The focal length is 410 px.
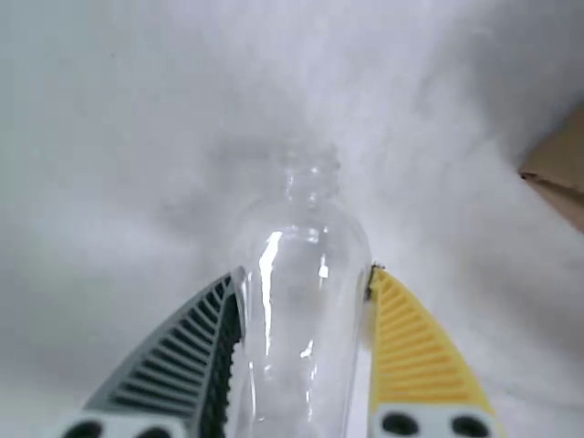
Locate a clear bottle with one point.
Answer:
[302, 301]

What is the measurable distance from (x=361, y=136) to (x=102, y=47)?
7.0 centimetres

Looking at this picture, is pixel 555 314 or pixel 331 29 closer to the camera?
pixel 331 29

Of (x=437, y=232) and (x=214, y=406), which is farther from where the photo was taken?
(x=437, y=232)

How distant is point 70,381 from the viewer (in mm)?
152

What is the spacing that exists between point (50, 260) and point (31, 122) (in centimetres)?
4.3

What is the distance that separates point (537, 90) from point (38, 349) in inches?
6.93

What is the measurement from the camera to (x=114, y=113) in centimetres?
11.1

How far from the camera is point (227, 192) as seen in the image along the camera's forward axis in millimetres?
121

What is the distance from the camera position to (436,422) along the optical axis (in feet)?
0.247

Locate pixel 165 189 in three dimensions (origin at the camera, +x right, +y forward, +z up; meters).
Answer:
(-0.035, 0.120, 0.008)

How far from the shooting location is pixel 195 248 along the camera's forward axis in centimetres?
12.9

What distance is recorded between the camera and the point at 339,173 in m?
0.118

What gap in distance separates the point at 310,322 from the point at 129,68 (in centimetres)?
8.7

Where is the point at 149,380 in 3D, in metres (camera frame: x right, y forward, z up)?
(-0.028, 0.086, -0.034)

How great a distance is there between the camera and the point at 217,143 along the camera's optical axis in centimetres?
11.4

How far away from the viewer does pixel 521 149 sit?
0.378 feet
